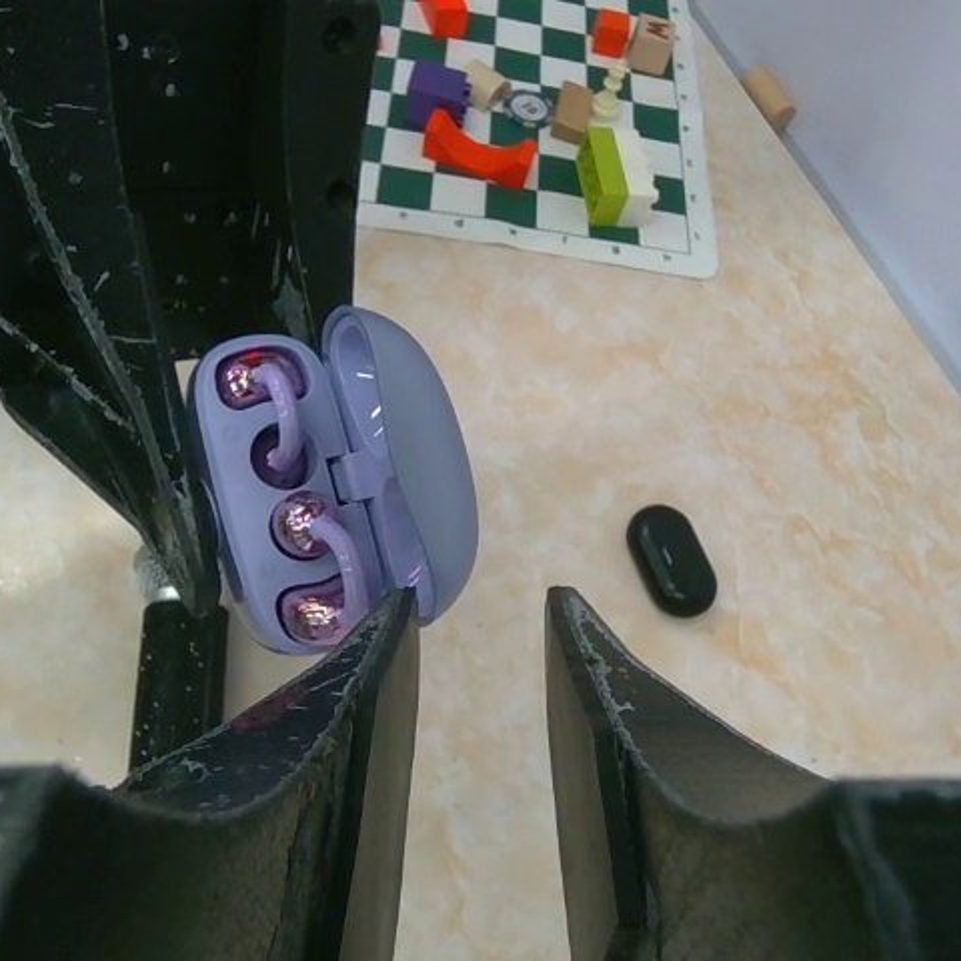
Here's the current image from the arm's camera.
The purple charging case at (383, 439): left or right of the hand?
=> Confirmed: left.
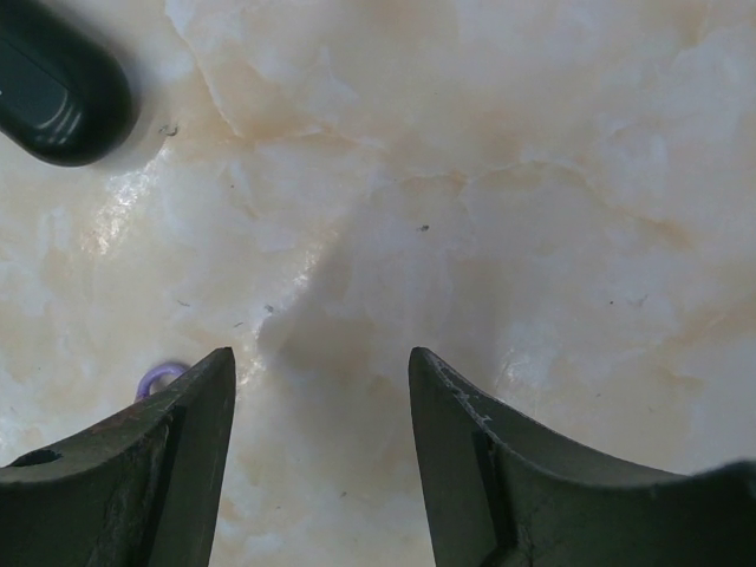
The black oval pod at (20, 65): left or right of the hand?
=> Confirmed: left.
